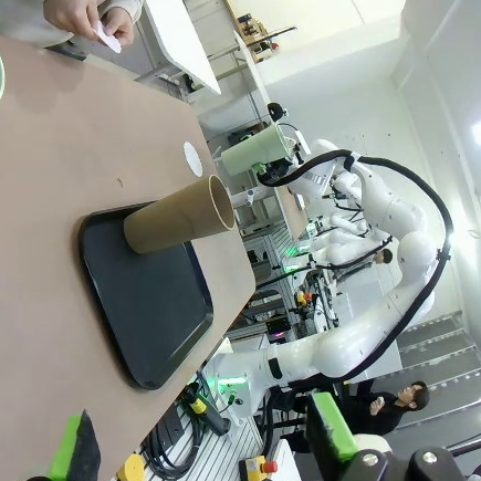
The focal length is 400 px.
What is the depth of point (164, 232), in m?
0.581
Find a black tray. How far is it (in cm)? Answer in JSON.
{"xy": [148, 317], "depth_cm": 61.1}
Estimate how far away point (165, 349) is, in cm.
62.7
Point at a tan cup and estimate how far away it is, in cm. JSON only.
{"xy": [181, 211], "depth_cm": 55.8}
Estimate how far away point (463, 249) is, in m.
3.929
